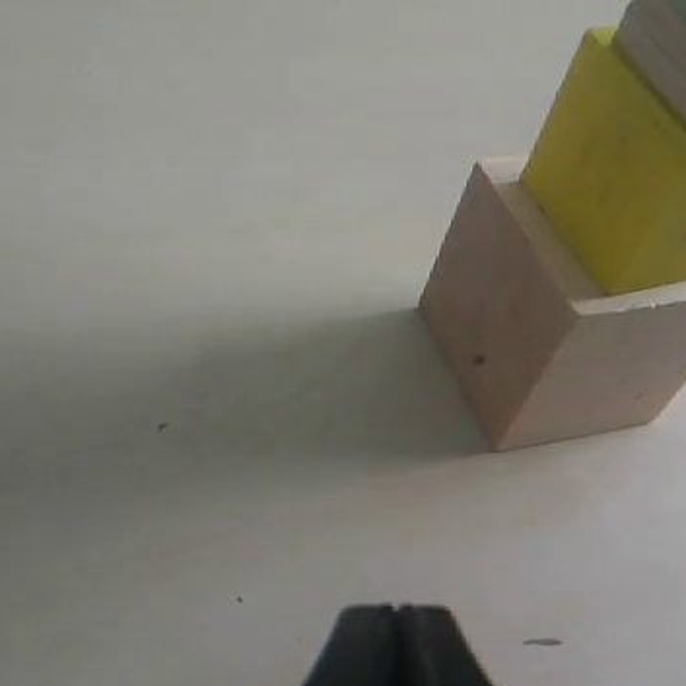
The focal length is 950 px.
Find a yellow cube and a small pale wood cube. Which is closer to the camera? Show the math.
Yellow cube: pixel (655, 208), depth ≈ 29.2 cm
Small pale wood cube: pixel (556, 360), depth ≈ 32.7 cm
Comparison: 29.2 < 32.7
Answer: yellow cube
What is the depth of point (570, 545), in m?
0.352
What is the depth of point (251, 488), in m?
0.330
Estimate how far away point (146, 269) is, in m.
0.377
